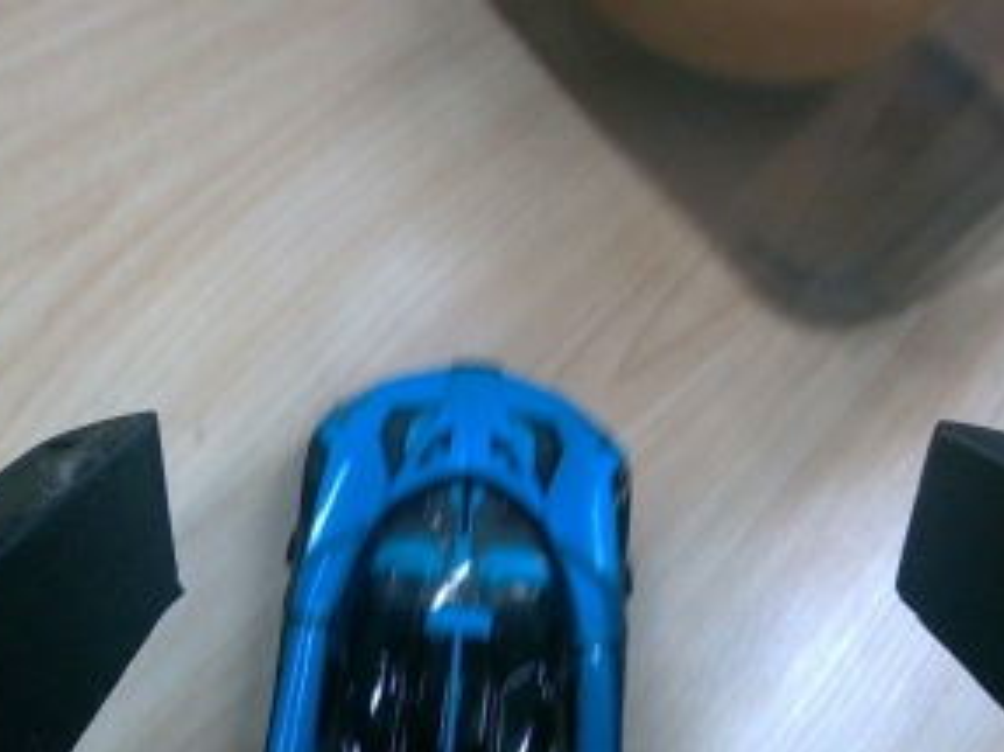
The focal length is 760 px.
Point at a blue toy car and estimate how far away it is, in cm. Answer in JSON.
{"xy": [453, 648], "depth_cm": 13.2}
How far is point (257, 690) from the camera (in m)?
0.158
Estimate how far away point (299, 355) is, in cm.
19.2
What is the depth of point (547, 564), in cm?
14.2
